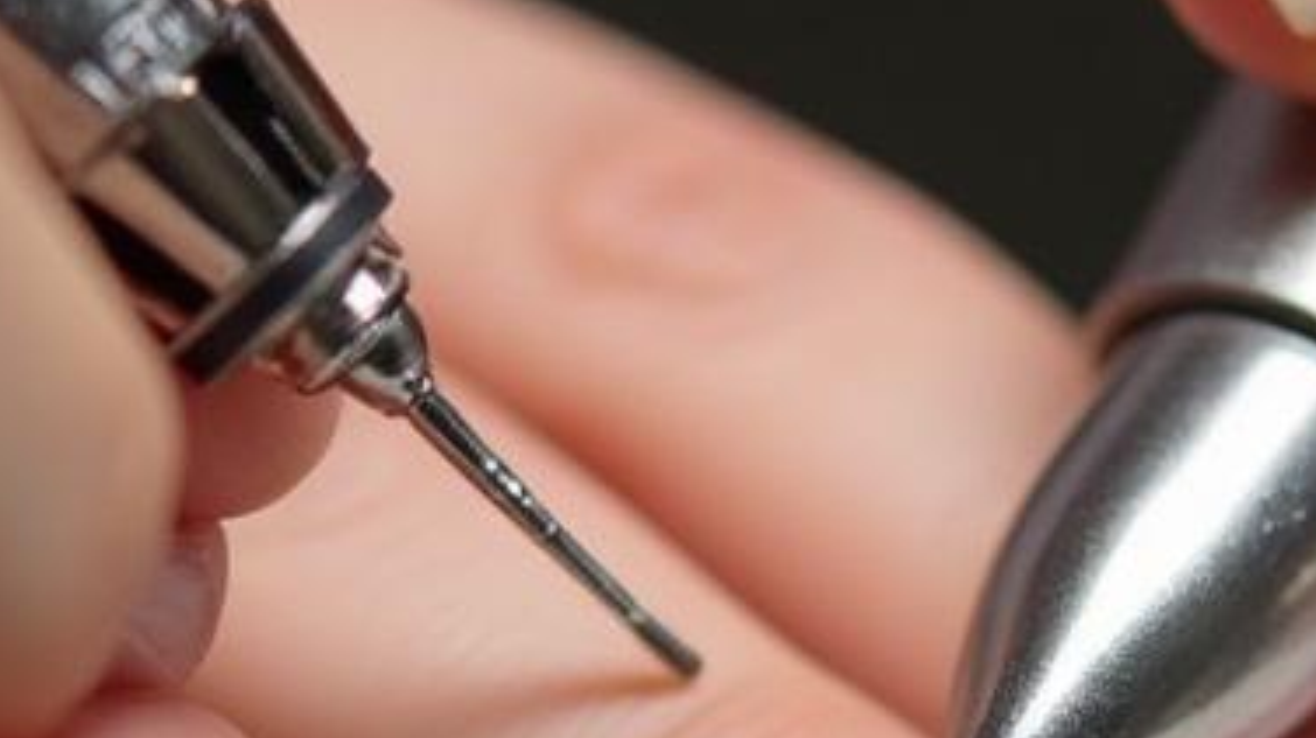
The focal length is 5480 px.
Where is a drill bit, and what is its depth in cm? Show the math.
Location: (540, 519)
Edge pixels: (407, 393), (694, 673)
Size in pixels = √((694 - 407)² + (673 - 393)²) = 401 px
Actual size ≈ 1.1 cm
Distance = focal length · actual size / size in pixels = 5480 · 1.1 / 401 = 15.0 cm
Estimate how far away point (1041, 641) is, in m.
0.15
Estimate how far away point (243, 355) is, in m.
0.14
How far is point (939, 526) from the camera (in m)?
0.18
